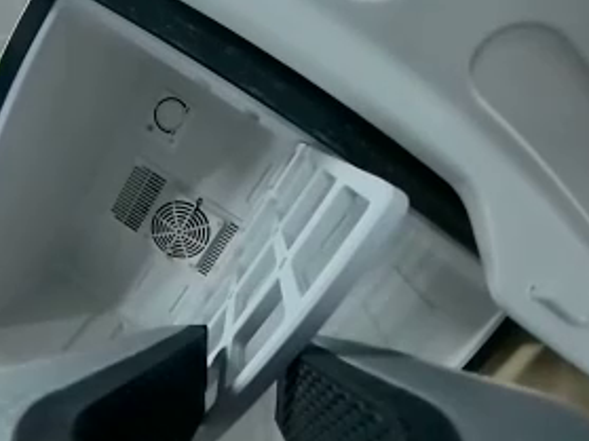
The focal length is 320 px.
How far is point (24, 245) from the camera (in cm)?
32.5
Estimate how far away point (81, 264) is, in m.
0.44
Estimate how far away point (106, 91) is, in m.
0.32
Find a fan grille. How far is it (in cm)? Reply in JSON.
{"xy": [180, 228], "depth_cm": 42.2}
